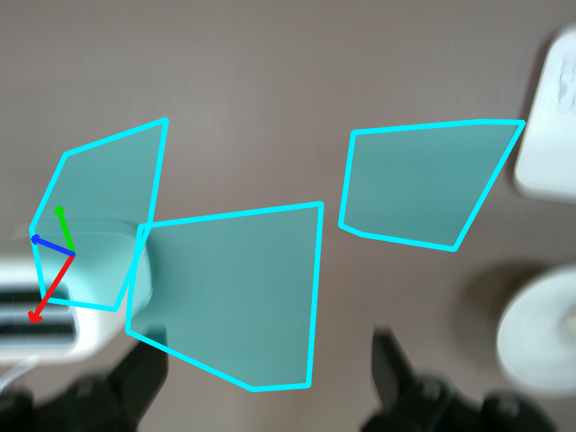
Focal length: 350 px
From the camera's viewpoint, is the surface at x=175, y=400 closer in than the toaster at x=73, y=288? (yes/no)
No
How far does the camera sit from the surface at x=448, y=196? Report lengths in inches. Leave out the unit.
20.4
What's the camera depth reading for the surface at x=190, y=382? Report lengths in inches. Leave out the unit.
23.6
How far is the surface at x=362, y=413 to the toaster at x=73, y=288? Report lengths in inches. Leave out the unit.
19.8
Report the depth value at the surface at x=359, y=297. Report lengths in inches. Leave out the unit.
21.9
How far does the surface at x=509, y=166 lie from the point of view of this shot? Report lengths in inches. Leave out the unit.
19.9
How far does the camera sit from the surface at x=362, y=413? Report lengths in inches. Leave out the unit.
23.9
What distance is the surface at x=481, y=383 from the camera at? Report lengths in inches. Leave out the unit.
23.3
